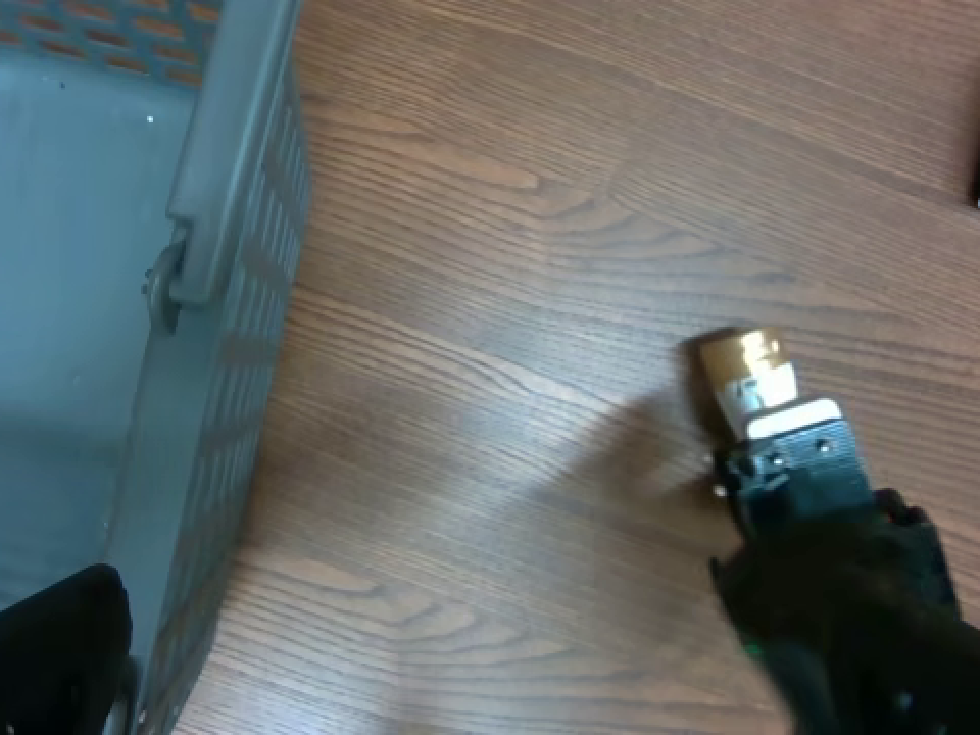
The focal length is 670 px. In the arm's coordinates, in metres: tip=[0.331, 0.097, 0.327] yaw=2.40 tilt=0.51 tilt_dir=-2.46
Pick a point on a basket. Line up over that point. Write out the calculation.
Basket: at (62, 164)
Spot straight below the gripper: (421, 444)
Gap right in the picture: about -0.223 m
Gap up in the picture: about 0.171 m
Picture right, in the arm's axes = (cos(yaw), sin(yaw)) = (cos(2.40), sin(2.40)) = (-0.737, 0.675)
Picture up, in the arm's axes = (-sin(yaw), cos(yaw)) = (-0.675, -0.737)
Move = gap right * picture right + gap up * picture up = -0.223 * (-0.737, 0.675) + 0.171 * (-0.675, -0.737) = (0.049, -0.277) m
Goal = tip + move = (0.331, 0.097) + (0.049, -0.277) = (0.380, -0.180) m
Length of the move = sqrt(0.049^2 + (-0.277)^2) = 0.281 m
Lined up before moving (within 0.02 m)? 0.281 >= 0.02, so no
